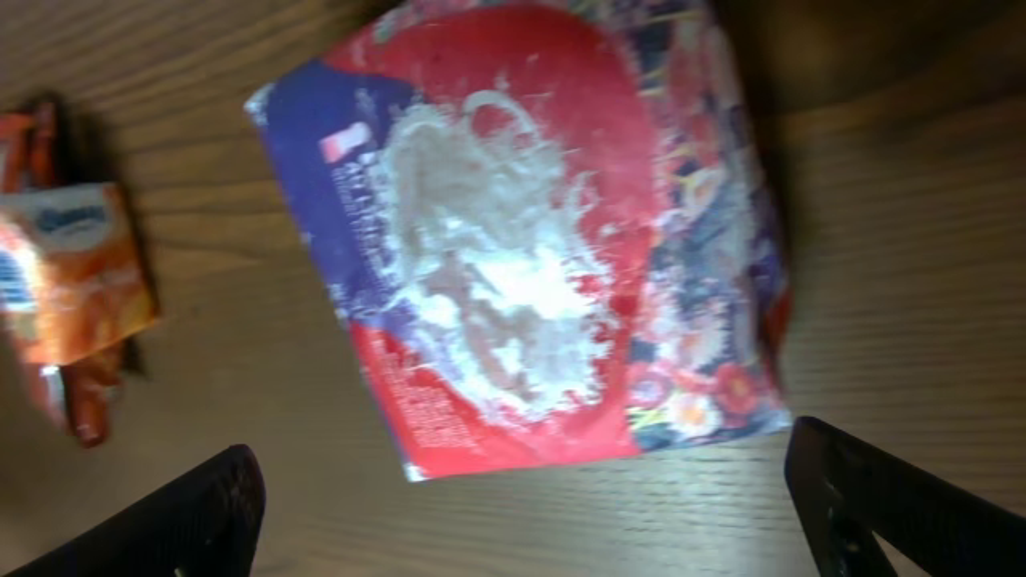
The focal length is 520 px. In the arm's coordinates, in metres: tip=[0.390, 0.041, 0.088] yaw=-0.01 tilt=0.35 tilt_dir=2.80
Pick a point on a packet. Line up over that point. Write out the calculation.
Packet: at (510, 149)
Where the gripper would land: (565, 372)
Error right in the image ~ -0.014 m
Error up in the image ~ 0.055 m
Image right, in the arm's axes = (cos(yaw), sin(yaw)) = (cos(-0.01), sin(-0.01)) = (1.000, -0.010)
Image up, in the arm's axes = (-sin(yaw), cos(yaw)) = (0.010, 1.000)
Move = error right * image right + error up * image up = -0.014 * (1.000, -0.010) + 0.055 * (0.010, 1.000) = (-0.013, 0.055) m
New position = tip + move = (0.390, 0.041) + (-0.013, 0.055) = (0.377, 0.096) m
Length of the move = sqrt((-0.013)**2 + 0.055**2) = 0.057 m
Lined up to begin with (within 0.02 m)? 0.057 >= 0.02, so no
